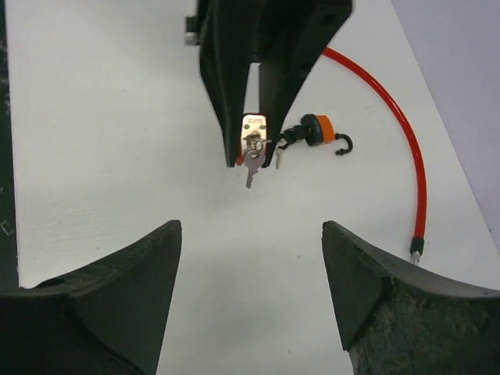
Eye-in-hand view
> How far is the silver key located at (254, 159) from where the fingertips are? [meters] Digits only.
0.07
